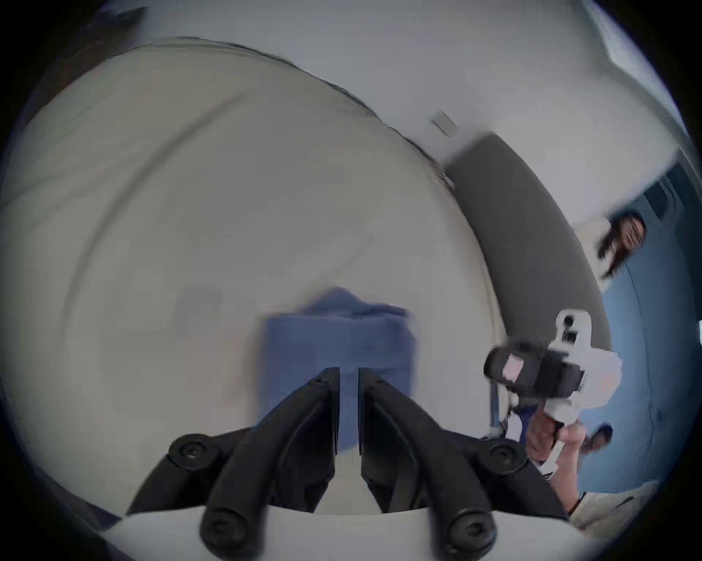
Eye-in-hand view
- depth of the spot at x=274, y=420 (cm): 6.1
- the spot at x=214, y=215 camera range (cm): 21.5
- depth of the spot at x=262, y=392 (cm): 17.8
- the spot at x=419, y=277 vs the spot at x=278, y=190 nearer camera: spot at x=278, y=190
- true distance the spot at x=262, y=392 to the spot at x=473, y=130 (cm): 162.5
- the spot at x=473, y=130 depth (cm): 97.3
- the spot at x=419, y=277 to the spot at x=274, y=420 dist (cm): 43.5
